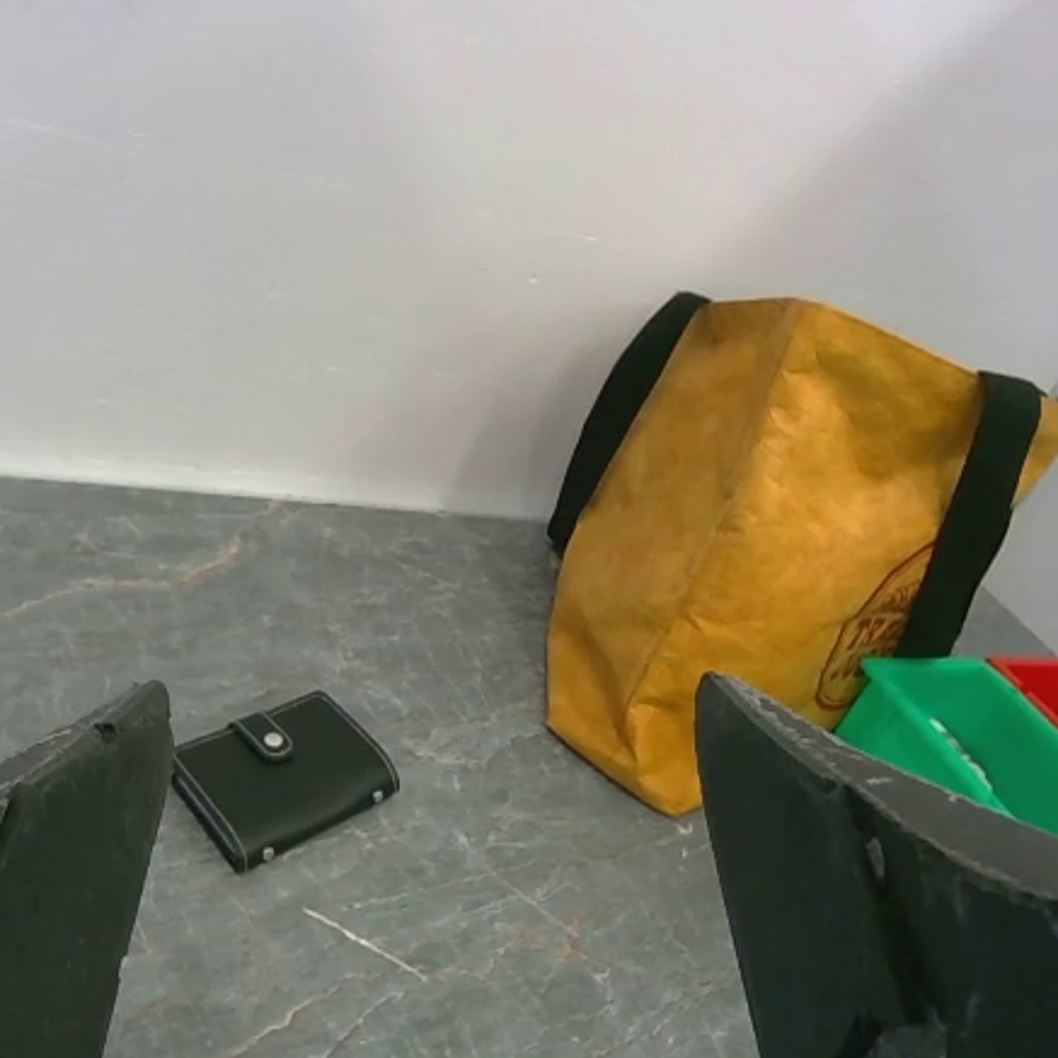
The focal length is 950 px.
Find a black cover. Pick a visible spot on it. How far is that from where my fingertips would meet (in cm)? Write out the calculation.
Where the fingertips would meet: at (430, 709), depth ≈ 14.9 cm
Black cover: at (279, 775), depth ≈ 50.4 cm
Forward = object depth − fingertip depth = 50.4 − 14.9 = 35.5 cm
Right of the fingertips ≈ -8.5 cm
Down from the fingertips ≈ 8.2 cm
Total distance = √(forward² + right² + down²) = √(35.5² + (-8.5)² + 8.2²) = 37.4 cm
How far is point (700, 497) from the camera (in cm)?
57.1
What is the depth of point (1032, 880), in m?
0.072
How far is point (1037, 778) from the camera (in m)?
0.635
